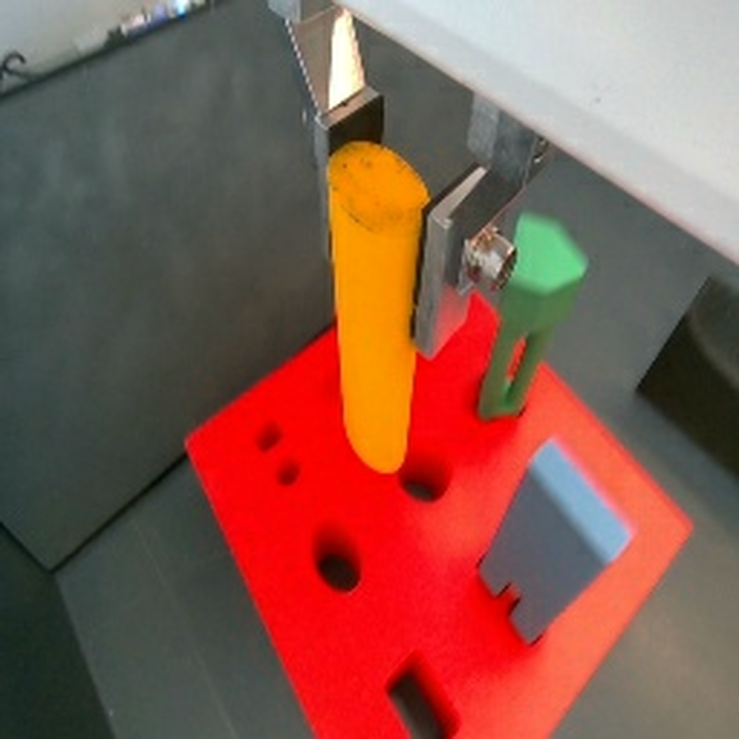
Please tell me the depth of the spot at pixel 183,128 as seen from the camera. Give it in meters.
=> 0.332 m.
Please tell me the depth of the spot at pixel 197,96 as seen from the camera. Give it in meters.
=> 0.336 m.
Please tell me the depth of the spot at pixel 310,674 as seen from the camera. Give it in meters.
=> 0.238 m.
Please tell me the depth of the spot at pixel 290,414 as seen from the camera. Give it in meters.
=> 0.312 m.
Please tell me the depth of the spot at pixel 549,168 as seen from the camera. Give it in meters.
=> 0.521 m.
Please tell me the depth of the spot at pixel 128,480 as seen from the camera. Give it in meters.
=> 0.327 m.
